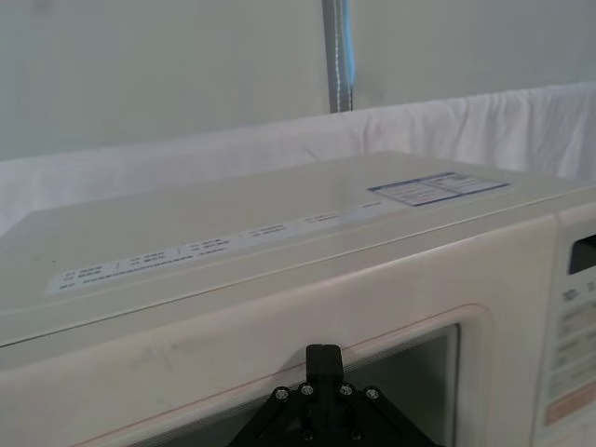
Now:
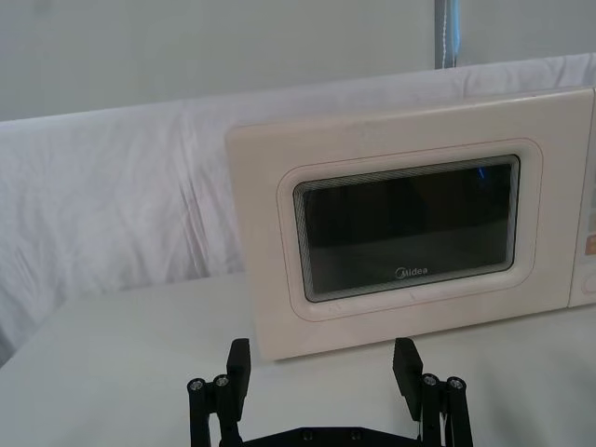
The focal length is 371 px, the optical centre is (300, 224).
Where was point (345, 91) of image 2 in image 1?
[211, 149]
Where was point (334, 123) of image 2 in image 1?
[102, 361]
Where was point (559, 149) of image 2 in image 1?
[514, 306]
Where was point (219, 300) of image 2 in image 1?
out of view
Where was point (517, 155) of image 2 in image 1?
[457, 324]
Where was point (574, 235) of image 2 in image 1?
[530, 404]
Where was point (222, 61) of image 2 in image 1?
[46, 93]
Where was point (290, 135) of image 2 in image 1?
out of view
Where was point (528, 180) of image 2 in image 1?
[473, 354]
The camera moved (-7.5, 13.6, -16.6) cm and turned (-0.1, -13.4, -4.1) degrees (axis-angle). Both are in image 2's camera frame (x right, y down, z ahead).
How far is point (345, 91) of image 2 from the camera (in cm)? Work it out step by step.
In image 1: (211, 149)
Lens distortion: small
Without the rotation = (211, 149) rotated by (0.1, 13.4, 4.1) degrees = (305, 147)
Parallax in y = 147 − 91 = 56 px
Pixels from centre = 147 − 224 = -77 px
Depth = (focal length × move down − pixels from centre × move ahead) / parallax = (371 × 13.6 − (-77) × (-16.6)) / 56 = (5045.6 − 1278.2) / 56 = 3767.4 / 56 = 67.3 cm
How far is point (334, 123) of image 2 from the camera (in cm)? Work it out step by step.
In image 1: (102, 361)
Lens distortion: small
Without the rotation = (102, 361) rotated by (0.1, 13.4, 4.1) degrees = (195, 338)
Parallax in y = 338 − 123 = 215 px
Pixels from centre = 338 − 224 = 114 px
Depth = (focal length × move down − pixels from centre × move ahead) / parallax = (371 × 13.6 − 114 × (-16.6)) / 215 = (5045.6 − (-1892.4)) / 215 = 6938 / 215 = 32.3 cm
